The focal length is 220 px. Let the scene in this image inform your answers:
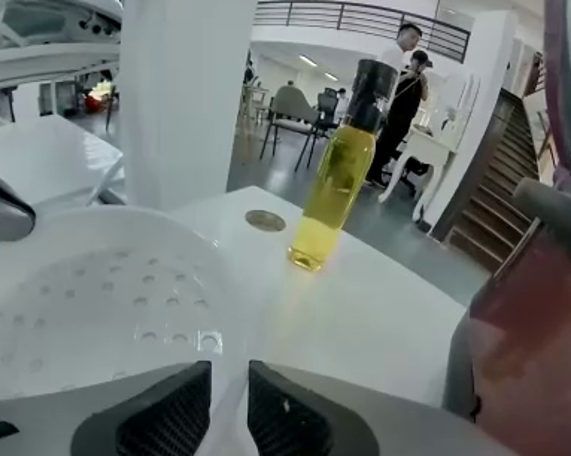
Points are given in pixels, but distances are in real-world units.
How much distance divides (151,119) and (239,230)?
359 mm

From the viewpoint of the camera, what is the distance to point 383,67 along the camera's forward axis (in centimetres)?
16.4

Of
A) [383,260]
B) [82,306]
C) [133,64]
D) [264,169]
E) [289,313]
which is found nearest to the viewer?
[82,306]

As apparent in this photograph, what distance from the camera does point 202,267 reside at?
156 millimetres

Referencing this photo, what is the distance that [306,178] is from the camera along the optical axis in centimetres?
236.1

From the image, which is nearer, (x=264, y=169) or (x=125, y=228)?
(x=125, y=228)

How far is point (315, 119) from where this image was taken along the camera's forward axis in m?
2.174

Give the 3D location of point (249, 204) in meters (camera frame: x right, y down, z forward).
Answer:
(-0.054, -0.037, 0.348)

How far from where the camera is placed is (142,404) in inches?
1.93

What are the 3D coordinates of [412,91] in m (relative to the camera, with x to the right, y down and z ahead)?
(1.388, -1.434, 2.181)

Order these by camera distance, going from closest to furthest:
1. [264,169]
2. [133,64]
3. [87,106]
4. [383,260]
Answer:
[383,260], [133,64], [264,169], [87,106]

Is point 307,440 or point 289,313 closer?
point 307,440

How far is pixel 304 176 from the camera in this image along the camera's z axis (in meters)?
2.393

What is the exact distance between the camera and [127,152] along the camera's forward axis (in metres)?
0.507

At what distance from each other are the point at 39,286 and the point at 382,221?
2159 mm

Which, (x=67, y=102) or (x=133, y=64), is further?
(x=67, y=102)

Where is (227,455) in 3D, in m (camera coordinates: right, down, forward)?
(-0.025, 0.128, 0.087)

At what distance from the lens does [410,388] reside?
16.2 centimetres

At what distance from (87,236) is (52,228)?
0.102ft

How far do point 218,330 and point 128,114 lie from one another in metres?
0.585

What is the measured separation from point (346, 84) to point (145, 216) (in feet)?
18.926

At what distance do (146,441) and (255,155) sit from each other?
2.704m

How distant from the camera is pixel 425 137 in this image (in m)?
1.964
